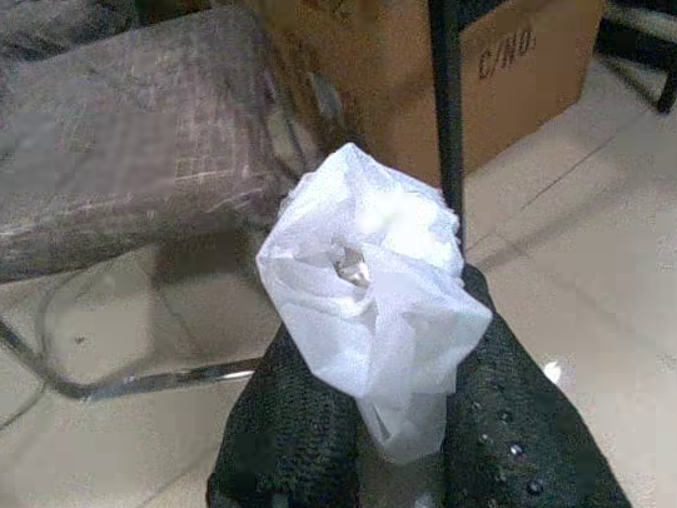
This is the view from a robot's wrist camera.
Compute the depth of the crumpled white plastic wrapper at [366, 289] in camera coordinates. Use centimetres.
The distance between the lens and the crumpled white plastic wrapper at [366, 289] is 6.6 centimetres.
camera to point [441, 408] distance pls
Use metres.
Along the camera's viewing axis, point [441, 408] is 0.066 metres out.
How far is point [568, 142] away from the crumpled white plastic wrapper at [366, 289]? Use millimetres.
As the crow flies, point [568, 142] to the crumpled white plastic wrapper at [366, 289] is 989 millimetres.
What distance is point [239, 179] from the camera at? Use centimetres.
Point [239, 179] has a depth from the camera of 48.8 centimetres.
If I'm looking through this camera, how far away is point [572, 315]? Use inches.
Point [572, 315] sits 30.3 inches from the camera.
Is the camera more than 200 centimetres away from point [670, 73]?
No
